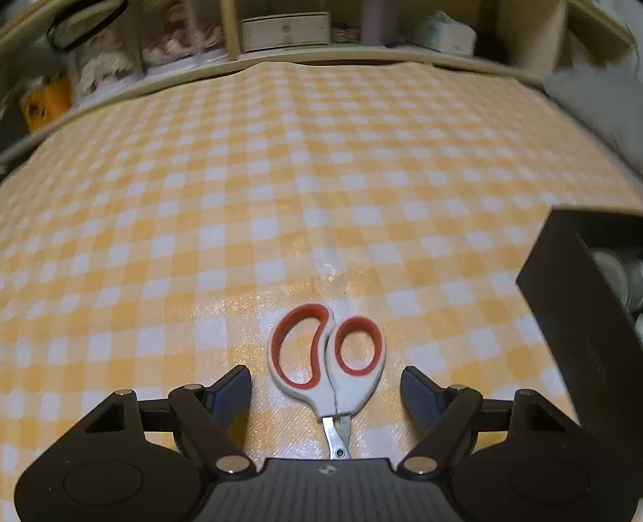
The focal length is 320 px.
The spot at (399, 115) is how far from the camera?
Around 34.8cm
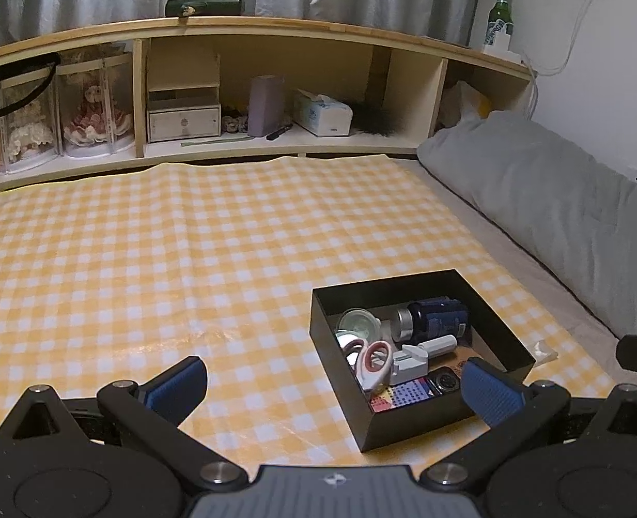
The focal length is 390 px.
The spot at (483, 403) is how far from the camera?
Around 11.3cm
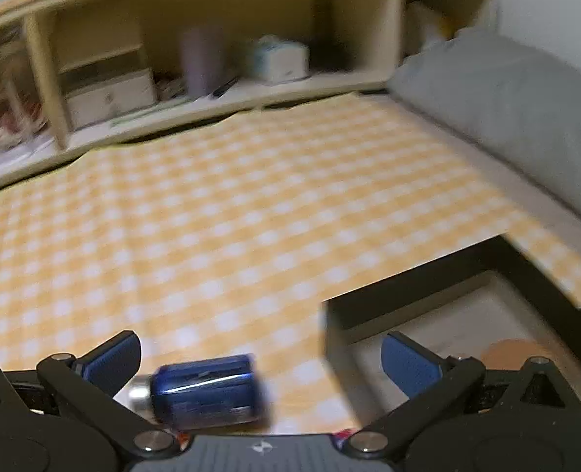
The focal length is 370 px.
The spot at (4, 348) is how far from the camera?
Around 26.6cm
